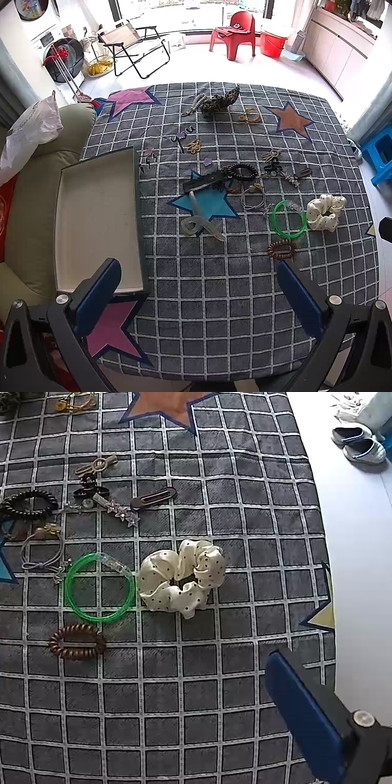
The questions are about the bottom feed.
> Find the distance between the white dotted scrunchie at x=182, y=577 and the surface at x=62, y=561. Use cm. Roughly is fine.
14
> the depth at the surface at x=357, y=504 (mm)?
1074
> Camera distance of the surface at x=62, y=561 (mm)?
332
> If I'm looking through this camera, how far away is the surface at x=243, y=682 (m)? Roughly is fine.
0.34
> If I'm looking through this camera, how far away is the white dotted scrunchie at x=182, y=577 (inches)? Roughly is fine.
13
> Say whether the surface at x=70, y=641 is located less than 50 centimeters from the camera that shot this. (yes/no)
yes
